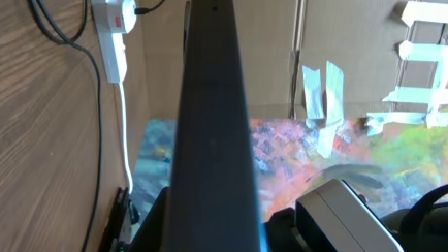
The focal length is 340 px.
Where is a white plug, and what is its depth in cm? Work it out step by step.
Position in the image: (114, 7)
Edge pixels: (95, 23), (135, 15)
Apparent span = √((135 - 95)² + (23 - 15)²) = 41 px
Real span ≈ 6.4 cm
Distance = focal length × real span / apparent span = 340 × 6.4 / 41 = 53.1 cm
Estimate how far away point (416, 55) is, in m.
0.991
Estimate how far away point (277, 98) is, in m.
1.046
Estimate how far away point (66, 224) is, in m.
0.407
